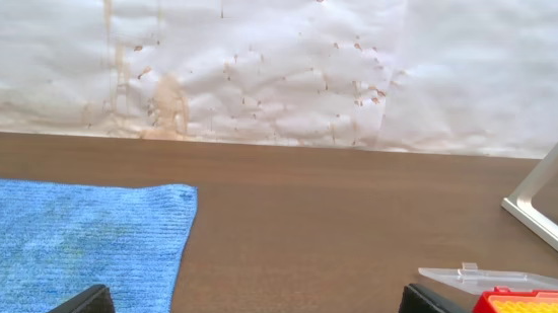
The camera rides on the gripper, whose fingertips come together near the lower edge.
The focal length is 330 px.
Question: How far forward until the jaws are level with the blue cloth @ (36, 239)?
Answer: I'd say 20.4 cm.

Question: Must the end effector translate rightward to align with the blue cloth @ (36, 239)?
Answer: no

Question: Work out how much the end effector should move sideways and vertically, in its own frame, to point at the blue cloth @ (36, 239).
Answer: It's 24.5 cm to the left and 13.9 cm down.

